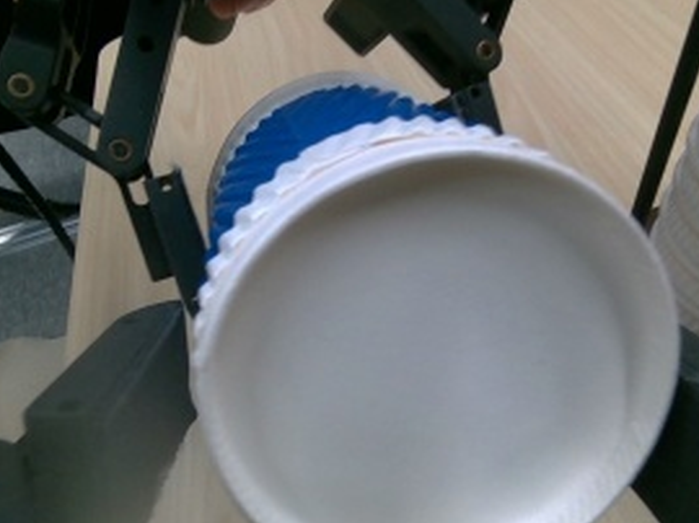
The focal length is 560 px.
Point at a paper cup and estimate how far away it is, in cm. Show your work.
Pixel: (436, 330)
Edges: (201, 293), (666, 409)
Span in the image = sqrt((666 - 201)^2 + (409 - 293)^2) = 479 px
Actual span: about 6.2 cm
Depth = focal length * actual span / span in the image = 560 * 6.2 / 479 = 7.2 cm
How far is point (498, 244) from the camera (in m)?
0.069
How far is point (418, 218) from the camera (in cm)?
6.6
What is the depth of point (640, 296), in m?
0.071
